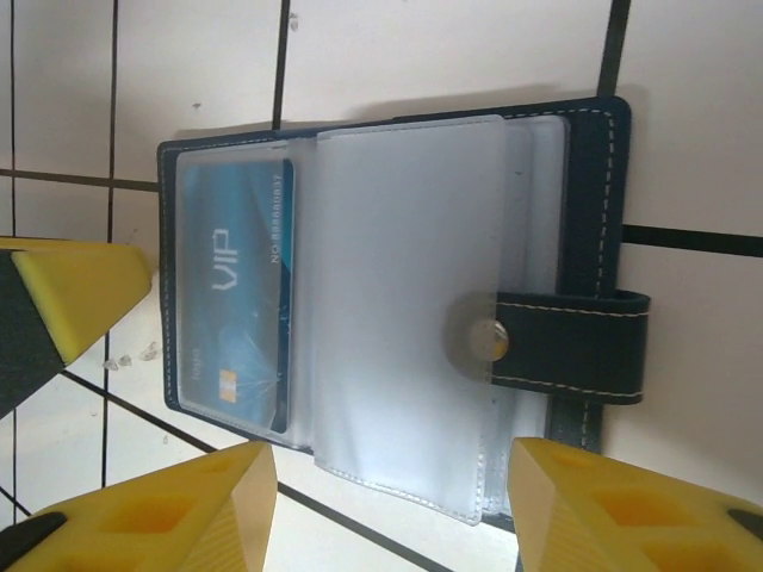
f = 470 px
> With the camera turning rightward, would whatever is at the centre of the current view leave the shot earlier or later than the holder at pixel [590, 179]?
earlier
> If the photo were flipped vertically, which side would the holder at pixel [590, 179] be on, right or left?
right
